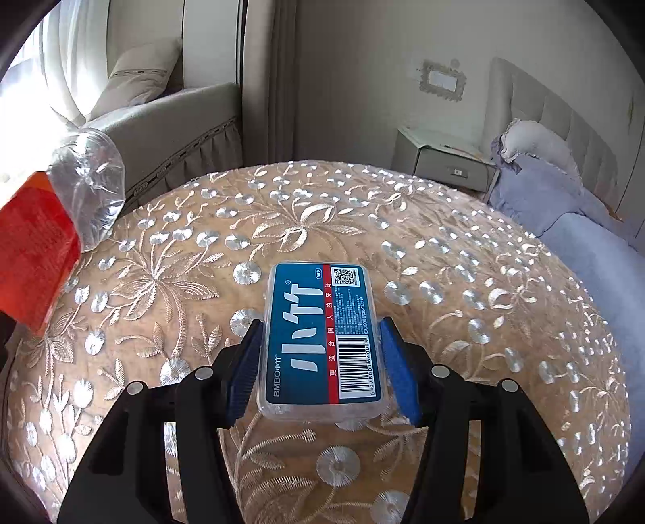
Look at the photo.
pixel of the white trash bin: not in the image
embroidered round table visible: yes
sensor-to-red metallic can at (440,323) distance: not in this picture
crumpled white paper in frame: no
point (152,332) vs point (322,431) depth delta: 30 mm
